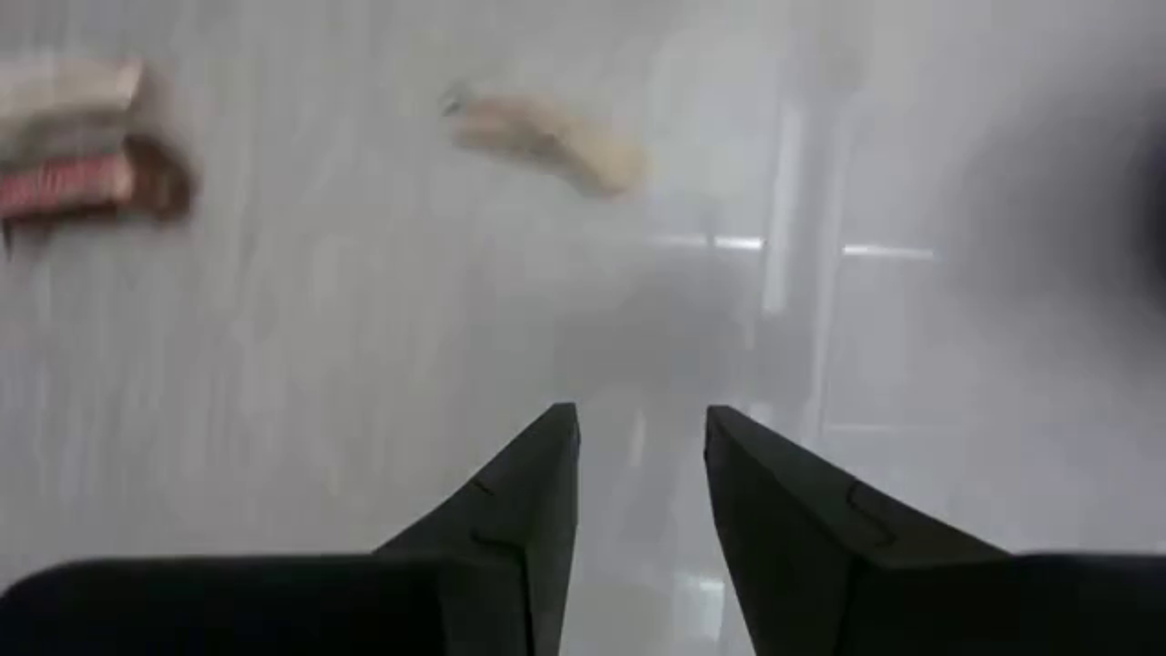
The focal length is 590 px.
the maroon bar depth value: 24cm
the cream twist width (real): 2cm
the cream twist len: 9cm
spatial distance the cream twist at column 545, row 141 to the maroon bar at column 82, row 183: 19cm
